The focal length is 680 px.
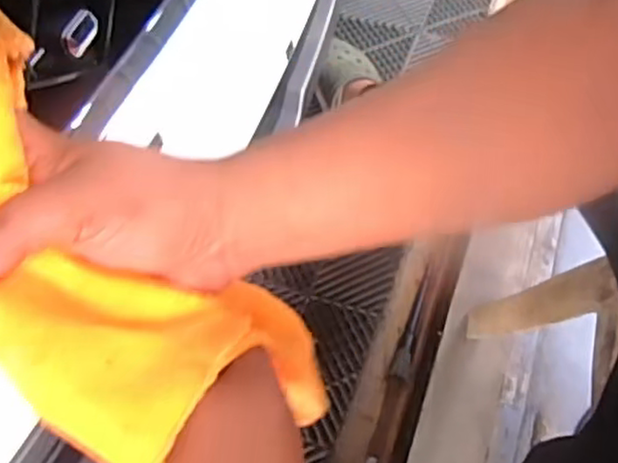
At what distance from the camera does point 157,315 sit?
333mm

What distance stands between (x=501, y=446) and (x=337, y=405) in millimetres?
224

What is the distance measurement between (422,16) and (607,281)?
91.5 centimetres

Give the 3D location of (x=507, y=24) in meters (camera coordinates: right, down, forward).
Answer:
(0.095, -0.099, 0.310)

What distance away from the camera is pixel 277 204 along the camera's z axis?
32.0 centimetres

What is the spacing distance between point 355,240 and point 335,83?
2.804ft

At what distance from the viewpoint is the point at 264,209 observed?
320mm

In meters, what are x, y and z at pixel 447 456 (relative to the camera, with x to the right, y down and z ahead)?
(0.181, 0.289, 0.885)

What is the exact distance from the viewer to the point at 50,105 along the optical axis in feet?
1.436

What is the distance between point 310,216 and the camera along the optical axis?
327 millimetres

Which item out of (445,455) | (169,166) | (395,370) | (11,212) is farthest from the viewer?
(395,370)

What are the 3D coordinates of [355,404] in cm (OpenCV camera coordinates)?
(6.7, 23.5, 95.0)

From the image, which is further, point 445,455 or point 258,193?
point 445,455

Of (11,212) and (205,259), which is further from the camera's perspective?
(205,259)

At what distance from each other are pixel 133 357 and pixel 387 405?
699mm

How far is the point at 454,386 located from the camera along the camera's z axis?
36.63 inches

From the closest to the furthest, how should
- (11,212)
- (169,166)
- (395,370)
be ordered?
(11,212), (169,166), (395,370)

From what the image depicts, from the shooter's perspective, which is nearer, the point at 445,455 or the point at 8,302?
the point at 8,302

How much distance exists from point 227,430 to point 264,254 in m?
0.082

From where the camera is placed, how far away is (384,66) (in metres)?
1.282

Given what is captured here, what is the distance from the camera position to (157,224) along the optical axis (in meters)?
0.302

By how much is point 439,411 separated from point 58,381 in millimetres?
700

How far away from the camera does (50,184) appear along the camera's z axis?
29.3cm
